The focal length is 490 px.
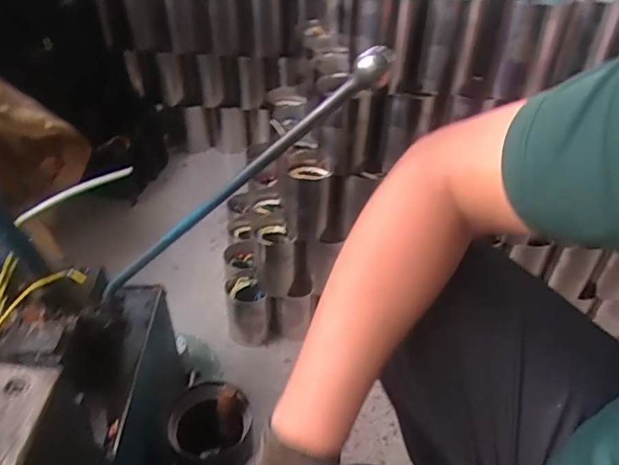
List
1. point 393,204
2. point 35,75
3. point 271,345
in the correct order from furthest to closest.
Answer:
point 35,75 → point 271,345 → point 393,204

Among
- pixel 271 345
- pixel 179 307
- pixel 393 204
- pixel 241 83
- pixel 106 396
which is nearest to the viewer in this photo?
pixel 393 204

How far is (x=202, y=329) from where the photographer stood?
1.206 metres

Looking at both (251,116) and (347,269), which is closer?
(347,269)

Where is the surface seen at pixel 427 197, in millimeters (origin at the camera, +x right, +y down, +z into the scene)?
(93, -27, 386)

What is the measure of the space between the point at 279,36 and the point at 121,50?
479mm

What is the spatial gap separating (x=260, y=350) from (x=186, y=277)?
12.74 inches

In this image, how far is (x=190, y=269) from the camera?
4.003 feet

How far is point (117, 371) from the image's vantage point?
24.76 inches

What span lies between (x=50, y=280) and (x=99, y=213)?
2.565ft

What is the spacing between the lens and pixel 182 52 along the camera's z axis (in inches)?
61.43

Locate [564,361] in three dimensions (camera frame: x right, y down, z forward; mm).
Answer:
(291, 147, 560)

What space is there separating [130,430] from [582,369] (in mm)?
617

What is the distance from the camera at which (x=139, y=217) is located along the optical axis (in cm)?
136.0

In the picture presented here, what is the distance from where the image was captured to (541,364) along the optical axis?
22.25 inches

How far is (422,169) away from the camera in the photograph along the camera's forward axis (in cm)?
38.0

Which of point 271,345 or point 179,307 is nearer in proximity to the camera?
point 271,345

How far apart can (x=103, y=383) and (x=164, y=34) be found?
1214mm

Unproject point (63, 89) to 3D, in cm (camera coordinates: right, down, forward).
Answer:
(-69.2, -40.3, 138.5)

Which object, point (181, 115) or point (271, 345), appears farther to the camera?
point (181, 115)

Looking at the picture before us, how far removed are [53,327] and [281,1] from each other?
1.204 meters

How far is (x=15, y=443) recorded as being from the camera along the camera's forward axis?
1.236 ft

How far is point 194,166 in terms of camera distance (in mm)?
1597
